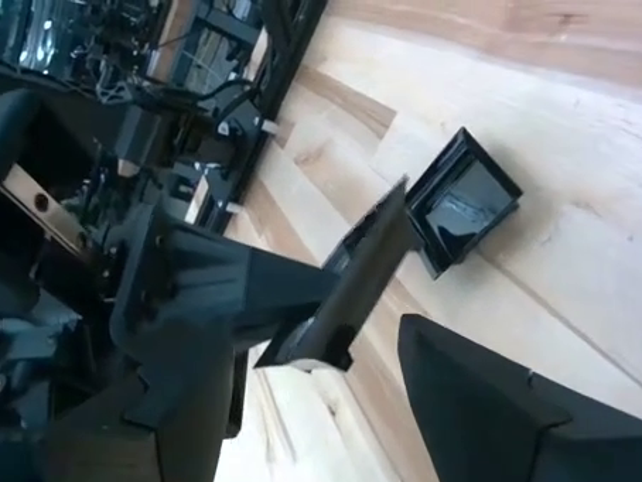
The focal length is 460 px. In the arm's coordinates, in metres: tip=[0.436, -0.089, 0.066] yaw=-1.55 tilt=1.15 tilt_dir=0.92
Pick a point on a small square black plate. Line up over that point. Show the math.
Small square black plate: at (464, 195)
Going straight down, the gripper lands at: (614, 352)
Offset right in the picture ≈ -0.060 m
Offset up in the picture ≈ 0.086 m
Picture right, in the arm's axes = (cos(yaw), sin(yaw)) = (cos(-1.55), sin(-1.55)) = (0.021, -1.000)
Picture up, in the arm's axes = (-sin(yaw), cos(yaw)) = (1.000, 0.021)
Move = offset right · picture right + offset up · picture up = -0.060 · (0.021, -1.000) + 0.086 · (1.000, 0.021) = (0.085, 0.062) m
Goal = tip + move = (0.436, -0.089) + (0.085, 0.062) = (0.521, -0.027) m
Length of the move = √(0.085² + 0.062²) = 0.105 m
Lined up before moving (within 0.02 m)? 0.105 ≥ 0.02, so no
